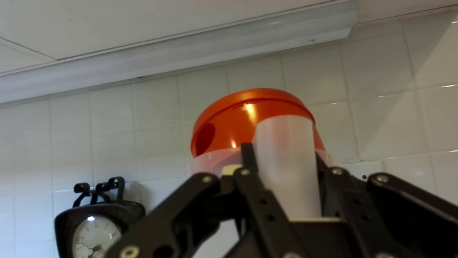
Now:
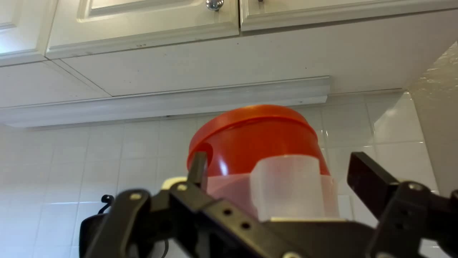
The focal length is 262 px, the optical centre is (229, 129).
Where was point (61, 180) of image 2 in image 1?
[28, 167]
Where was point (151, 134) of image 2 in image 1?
[123, 103]
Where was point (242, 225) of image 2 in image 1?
on the gripper
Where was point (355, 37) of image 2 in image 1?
out of view
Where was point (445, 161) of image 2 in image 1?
out of view
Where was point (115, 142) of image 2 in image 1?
[82, 116]
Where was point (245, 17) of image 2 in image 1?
out of view
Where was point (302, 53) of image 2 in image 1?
out of view
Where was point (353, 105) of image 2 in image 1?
[386, 38]
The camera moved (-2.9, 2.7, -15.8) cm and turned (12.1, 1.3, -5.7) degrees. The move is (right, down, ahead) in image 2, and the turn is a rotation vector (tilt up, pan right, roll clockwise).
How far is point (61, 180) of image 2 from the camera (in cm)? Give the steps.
In image 1: (28, 167)
Lens distortion: small
With the camera's turn undone = (28, 167) rotated by (-12.1, -1.3, 5.7) degrees = (3, 205)
Parallax in x = 3 - 61 = -58 px
Pixels from centre = 3 - 229 = -226 px
Depth = (focal length * move right - pixels from centre * move ahead) / parallax = (262 * (-2.9) - (-226) * (-15.8)) / (-58) = (-759.8 - 3570.8) / (-58) = -4330.6 / (-58) = 74.7 cm
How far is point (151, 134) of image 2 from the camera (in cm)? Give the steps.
In image 1: (123, 103)
Lens distortion: small
With the camera's turn undone = (123, 103) rotated by (-12.1, -1.3, 5.7) degrees = (117, 148)
Parallax in x = 117 - 151 = -34 px
Pixels from centre = 117 - 229 = -112 px
Depth = (focal length * move right - pixels from centre * move ahead) / parallax = (262 * (-2.9) - (-112) * (-15.8)) / (-34) = (-759.8 - 1769.6) / (-34) = -2529.4 / (-34) = 74.4 cm
